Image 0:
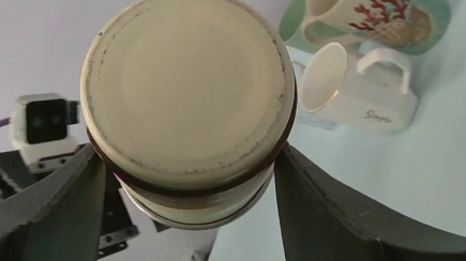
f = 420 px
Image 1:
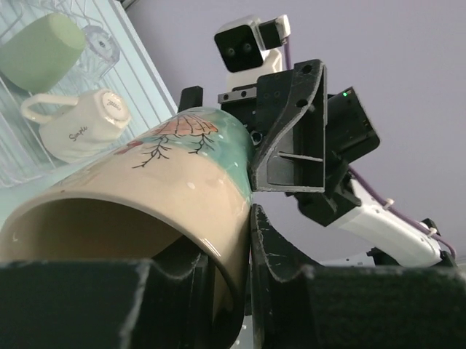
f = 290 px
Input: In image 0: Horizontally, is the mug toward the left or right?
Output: right
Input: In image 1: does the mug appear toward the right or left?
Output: left
